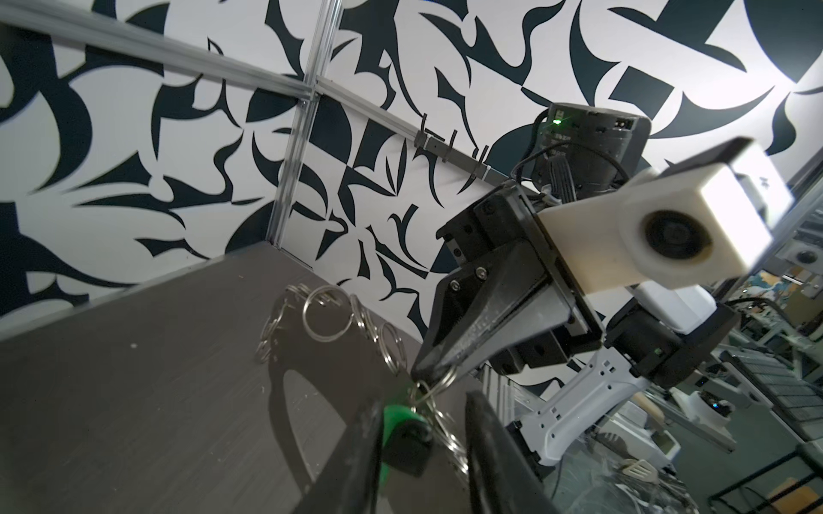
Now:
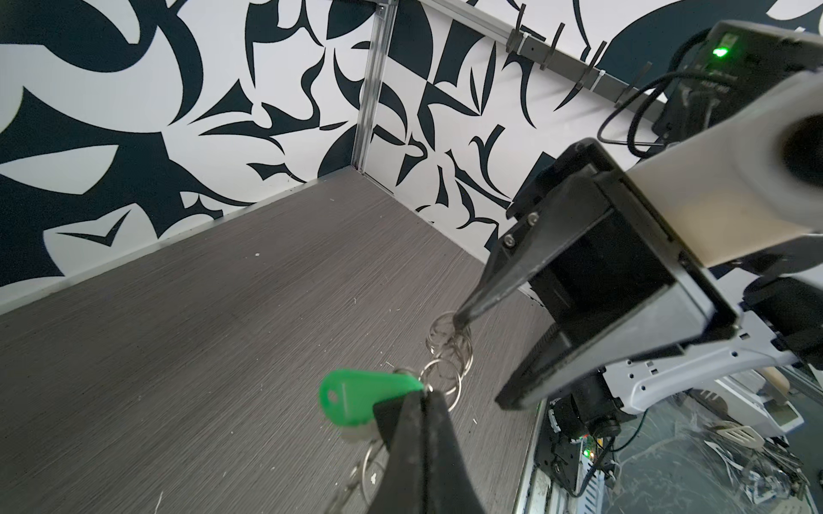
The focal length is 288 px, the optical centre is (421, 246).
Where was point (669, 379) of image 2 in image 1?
[571, 422]
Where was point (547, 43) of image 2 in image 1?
[445, 143]
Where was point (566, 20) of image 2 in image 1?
[458, 128]
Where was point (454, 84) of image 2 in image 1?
[372, 169]
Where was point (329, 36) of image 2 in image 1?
[249, 120]
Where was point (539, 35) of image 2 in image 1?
[439, 136]
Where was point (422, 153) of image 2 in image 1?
[342, 228]
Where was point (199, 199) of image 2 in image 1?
[55, 281]
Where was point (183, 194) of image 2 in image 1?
[31, 275]
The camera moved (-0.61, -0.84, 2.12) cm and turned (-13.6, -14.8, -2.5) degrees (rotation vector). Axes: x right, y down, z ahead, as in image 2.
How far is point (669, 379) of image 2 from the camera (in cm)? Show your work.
Match in image 1: (571, 422)
Lens distortion: small, but non-square pixels can throw off triangulation
Depth by eye ≈ 38.3 cm
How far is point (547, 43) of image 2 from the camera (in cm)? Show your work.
Match in image 1: (445, 143)
Lens distortion: small, but non-square pixels can throw off triangulation
Depth by eye ≈ 55.8 cm
